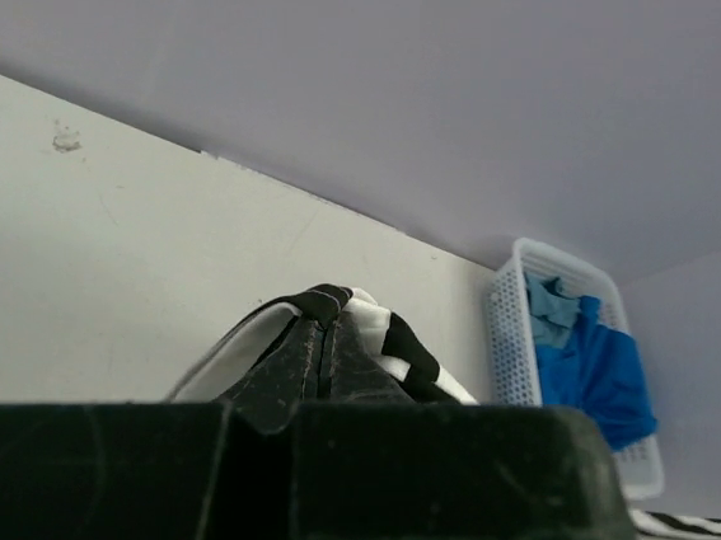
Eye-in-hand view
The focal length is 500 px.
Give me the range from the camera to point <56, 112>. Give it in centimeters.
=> 52.9 cm
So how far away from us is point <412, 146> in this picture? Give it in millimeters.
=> 604 mm
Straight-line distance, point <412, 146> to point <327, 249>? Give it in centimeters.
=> 17.5 cm
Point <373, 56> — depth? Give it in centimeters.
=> 48.9 cm
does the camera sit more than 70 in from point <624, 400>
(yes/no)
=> No
